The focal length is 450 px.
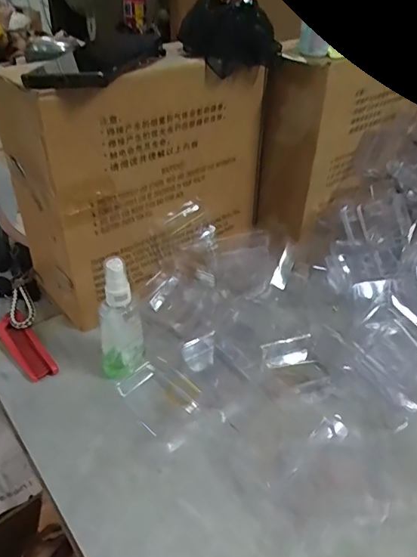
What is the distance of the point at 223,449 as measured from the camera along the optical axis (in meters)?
0.411

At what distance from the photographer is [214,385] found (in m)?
0.468

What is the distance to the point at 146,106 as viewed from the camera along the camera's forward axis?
442 millimetres

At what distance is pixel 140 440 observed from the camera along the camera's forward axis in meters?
0.412

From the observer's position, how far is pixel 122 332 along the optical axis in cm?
44.5

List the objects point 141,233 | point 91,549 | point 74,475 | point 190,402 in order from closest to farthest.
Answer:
1. point 91,549
2. point 74,475
3. point 190,402
4. point 141,233

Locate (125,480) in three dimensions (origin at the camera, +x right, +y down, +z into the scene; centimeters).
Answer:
(-7.1, 17.1, 38.1)

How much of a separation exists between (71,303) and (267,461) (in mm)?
275

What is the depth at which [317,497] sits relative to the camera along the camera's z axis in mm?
373

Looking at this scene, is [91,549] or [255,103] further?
[255,103]

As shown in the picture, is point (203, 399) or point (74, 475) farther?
point (203, 399)

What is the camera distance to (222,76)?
18.94 inches

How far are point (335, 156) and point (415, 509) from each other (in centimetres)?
40.4

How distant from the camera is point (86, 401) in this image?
439 mm

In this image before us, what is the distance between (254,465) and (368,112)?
0.449 metres

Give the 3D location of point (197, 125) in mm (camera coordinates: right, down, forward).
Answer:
(-12, -170, 496)

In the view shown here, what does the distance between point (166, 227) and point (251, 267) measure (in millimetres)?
112

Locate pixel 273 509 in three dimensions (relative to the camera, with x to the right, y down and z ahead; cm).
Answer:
(5.3, 19.0, 36.9)

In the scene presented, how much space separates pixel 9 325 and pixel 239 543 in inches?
13.41

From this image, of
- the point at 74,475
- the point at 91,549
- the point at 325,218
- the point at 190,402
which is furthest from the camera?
the point at 325,218

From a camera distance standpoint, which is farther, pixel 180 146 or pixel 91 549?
pixel 180 146

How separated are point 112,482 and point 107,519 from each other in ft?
0.103

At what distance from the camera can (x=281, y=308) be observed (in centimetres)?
54.2
